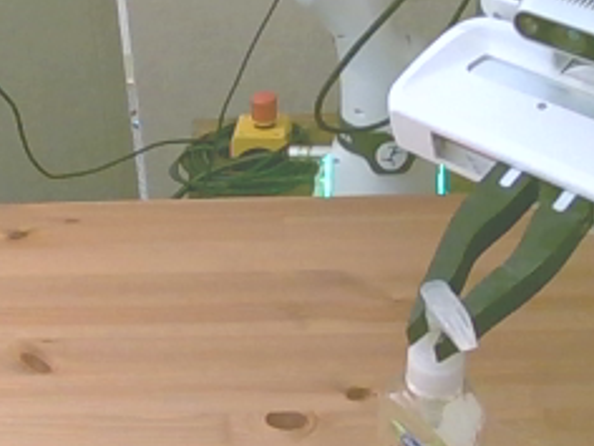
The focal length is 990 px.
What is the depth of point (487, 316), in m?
0.456
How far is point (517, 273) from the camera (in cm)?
45.0
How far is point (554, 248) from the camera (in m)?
0.460
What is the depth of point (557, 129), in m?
0.479
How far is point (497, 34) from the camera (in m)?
0.517
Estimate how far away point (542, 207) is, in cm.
46.5
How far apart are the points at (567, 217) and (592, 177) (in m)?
0.022
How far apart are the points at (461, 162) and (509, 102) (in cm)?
4.1
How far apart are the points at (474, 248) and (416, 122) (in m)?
0.084
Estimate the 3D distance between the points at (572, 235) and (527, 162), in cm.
4.2
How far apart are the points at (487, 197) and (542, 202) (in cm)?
2.6
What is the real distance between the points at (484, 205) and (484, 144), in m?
0.033
